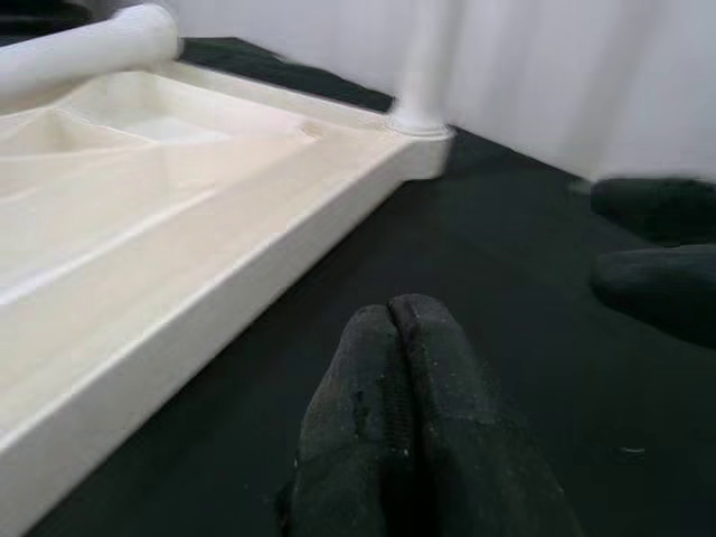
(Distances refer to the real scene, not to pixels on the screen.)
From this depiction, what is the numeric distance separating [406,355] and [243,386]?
167 millimetres

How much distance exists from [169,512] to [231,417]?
0.04 meters

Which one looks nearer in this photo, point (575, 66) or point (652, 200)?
point (652, 200)

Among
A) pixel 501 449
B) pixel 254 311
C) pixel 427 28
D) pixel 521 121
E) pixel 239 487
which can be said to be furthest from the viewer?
pixel 521 121

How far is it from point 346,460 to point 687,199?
0.594 ft

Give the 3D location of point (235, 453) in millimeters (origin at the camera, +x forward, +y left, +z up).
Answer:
(197, 55, -81)

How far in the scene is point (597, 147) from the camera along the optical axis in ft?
1.62

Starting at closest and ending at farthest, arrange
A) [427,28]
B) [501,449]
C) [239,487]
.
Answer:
1. [501,449]
2. [239,487]
3. [427,28]

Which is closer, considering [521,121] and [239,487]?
[239,487]

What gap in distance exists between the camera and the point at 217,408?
0.21m

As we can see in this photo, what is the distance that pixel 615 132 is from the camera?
47.7 cm

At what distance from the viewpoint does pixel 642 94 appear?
0.45 meters

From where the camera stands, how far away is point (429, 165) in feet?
1.41

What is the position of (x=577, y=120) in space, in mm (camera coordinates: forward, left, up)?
(500, -238, 162)

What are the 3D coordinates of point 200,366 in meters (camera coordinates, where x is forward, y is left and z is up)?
(0.228, 0.081, -0.050)

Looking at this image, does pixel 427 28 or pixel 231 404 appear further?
pixel 427 28

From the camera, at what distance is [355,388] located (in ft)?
0.22

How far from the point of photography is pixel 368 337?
0.08m

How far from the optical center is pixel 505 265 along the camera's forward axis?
329 mm

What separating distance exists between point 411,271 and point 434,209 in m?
0.10

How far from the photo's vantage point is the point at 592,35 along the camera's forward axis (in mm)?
461

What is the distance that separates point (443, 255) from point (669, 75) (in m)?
0.30

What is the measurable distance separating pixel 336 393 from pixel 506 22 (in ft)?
1.87
